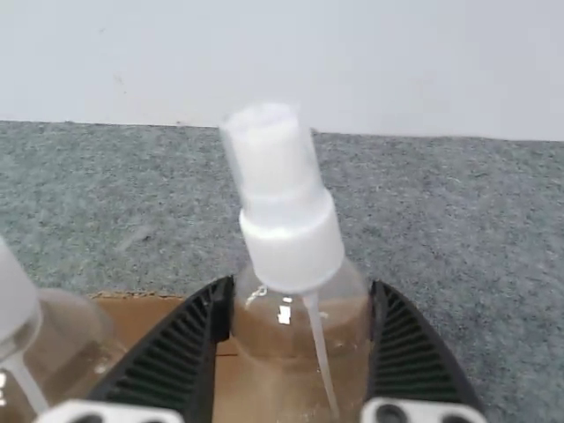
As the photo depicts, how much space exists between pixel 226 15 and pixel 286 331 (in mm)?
251

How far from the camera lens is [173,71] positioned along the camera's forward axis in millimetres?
326

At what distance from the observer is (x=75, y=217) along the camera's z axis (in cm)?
30.1

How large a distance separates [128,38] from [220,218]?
0.157 meters

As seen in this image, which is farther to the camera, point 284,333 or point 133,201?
point 133,201

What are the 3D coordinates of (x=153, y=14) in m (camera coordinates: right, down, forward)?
(-0.092, -0.144, 0.296)

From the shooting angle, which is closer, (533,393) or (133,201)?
(533,393)

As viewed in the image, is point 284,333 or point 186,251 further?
point 186,251

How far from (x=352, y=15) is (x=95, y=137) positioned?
0.765ft

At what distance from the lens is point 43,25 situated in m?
0.308

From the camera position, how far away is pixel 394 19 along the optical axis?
28.7 cm

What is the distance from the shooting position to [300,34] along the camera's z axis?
29.9cm

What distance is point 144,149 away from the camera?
336 mm

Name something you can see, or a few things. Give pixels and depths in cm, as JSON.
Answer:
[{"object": "bottle", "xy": [296, 321], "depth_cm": 12.1}]

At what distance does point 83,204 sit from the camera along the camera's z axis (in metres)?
0.305

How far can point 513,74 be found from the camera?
0.989 feet

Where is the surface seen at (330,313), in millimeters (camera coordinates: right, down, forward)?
(16, 32, 123)

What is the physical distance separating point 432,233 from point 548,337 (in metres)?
0.089
